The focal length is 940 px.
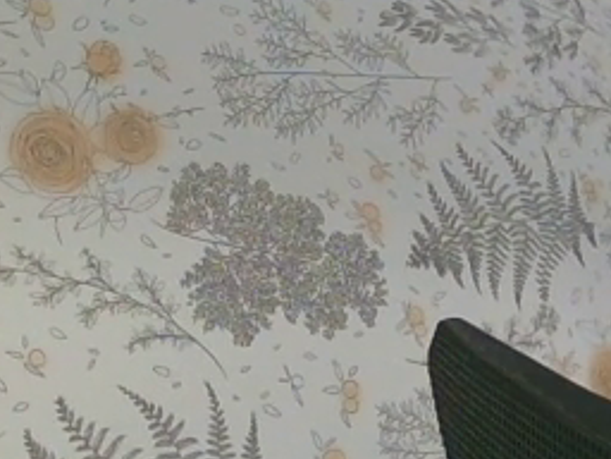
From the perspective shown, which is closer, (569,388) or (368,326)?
(569,388)

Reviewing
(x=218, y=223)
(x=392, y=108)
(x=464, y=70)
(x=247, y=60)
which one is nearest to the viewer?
(x=218, y=223)

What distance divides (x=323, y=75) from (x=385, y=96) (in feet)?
0.140

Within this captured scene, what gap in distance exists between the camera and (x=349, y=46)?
1.738 feet

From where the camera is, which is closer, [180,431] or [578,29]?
[180,431]

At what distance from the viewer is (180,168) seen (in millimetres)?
447

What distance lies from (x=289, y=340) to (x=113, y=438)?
10.4 centimetres

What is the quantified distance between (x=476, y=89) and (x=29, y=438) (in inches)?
13.51

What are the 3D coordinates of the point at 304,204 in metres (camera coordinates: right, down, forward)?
(-0.002, -0.013, 0.484)

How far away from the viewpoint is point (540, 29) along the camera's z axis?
2.074 ft

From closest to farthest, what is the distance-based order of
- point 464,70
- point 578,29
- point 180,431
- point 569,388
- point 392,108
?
point 569,388 → point 180,431 → point 392,108 → point 464,70 → point 578,29

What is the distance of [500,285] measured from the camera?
0.551m

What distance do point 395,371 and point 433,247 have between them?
0.251 ft

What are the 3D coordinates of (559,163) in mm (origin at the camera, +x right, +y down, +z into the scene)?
(156, -41, 608)

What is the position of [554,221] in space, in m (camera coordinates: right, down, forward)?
(0.149, -0.005, 0.593)

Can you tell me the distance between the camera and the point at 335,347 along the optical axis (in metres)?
0.473

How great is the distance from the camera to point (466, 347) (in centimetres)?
13.4

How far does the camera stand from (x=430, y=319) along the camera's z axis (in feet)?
1.686

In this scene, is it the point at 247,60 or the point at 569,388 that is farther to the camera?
the point at 247,60

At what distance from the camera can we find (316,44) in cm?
51.7

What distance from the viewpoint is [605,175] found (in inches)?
24.89

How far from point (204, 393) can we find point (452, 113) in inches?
9.39

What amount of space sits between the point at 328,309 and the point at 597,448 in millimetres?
384
